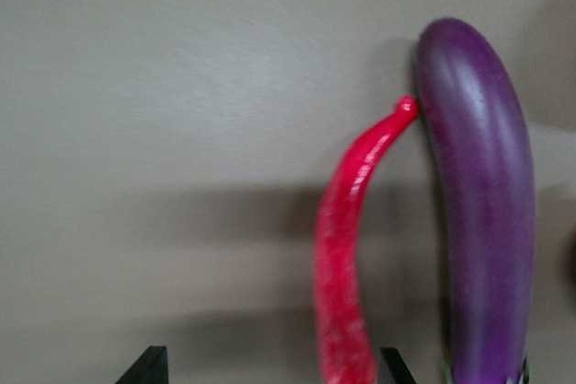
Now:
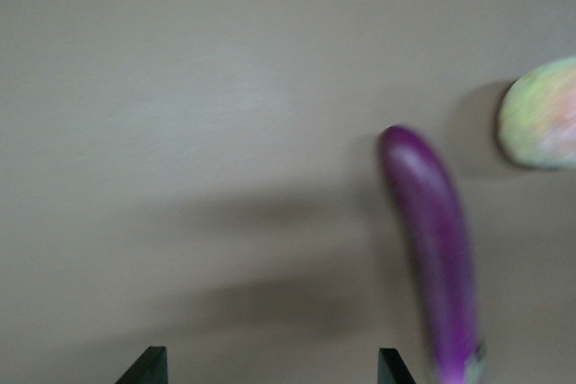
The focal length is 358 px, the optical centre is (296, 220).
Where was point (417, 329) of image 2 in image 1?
[435, 332]
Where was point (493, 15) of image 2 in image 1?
out of view
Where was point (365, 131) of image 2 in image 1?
[396, 34]
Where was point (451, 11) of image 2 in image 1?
out of view
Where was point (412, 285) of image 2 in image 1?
[436, 269]
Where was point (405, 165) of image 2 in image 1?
[450, 78]
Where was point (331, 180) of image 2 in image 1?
[338, 101]
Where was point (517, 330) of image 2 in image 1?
out of view
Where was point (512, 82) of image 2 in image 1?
out of view
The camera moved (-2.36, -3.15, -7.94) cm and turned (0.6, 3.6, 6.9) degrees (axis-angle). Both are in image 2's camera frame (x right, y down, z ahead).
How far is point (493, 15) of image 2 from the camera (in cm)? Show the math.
In image 1: out of view, so can't triangulate
Depth ~ 25.4 cm
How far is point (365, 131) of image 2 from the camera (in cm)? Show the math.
In image 1: (396, 34)
Lens distortion: small
With the camera's turn undone = (396, 34) rotated by (-0.6, -3.6, -6.9) degrees = (349, 32)
Shift in y = 32 - 131 = -99 px
Pixels from centre = 32 - 220 = -188 px
Depth = (focal length * move down - pixels from centre * move ahead) / shift = (358 * (-3.15) - (-188) * (-7.94)) / (-99) = (-1127.7 - 1492.72) / (-99) = -2620.42 / (-99) = 26.5 cm
